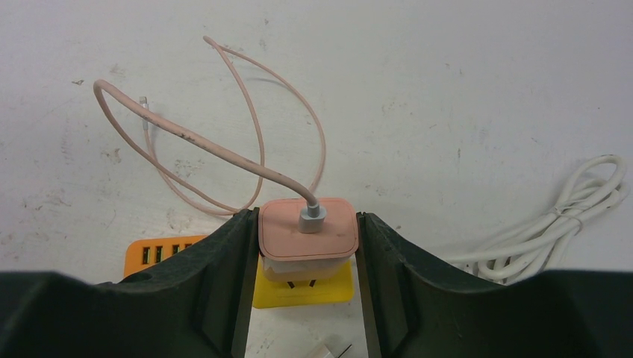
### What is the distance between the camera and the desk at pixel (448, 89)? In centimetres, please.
34.6

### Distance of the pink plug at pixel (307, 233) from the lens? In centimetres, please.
13.2

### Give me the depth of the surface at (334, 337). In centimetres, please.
25.4

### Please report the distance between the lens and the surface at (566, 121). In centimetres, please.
34.0

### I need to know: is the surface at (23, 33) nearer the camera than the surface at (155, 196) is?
Nope

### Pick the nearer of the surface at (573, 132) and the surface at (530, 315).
surface at (530, 315)

